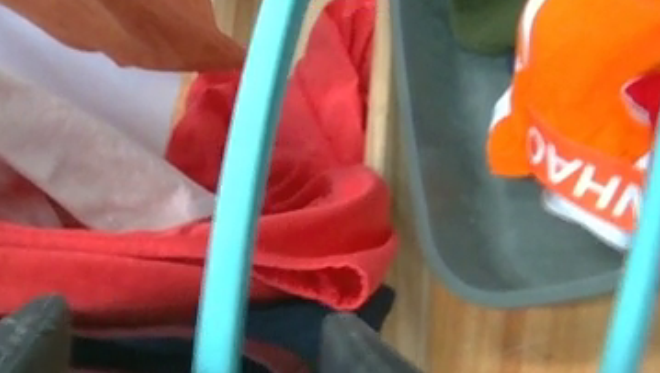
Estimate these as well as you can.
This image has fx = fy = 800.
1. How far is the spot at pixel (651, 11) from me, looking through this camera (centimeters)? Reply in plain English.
Somewhere near 39.5 cm.
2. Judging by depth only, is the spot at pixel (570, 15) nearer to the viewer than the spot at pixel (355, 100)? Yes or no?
yes
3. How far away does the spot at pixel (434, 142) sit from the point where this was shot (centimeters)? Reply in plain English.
Depth: 49.9 cm.
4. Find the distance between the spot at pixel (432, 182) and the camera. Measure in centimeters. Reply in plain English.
Looks like 47.8 cm.
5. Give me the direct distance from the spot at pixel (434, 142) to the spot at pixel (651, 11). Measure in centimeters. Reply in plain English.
It's about 14.4 cm.
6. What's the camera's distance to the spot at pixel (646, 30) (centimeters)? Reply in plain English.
39.6 cm or so.
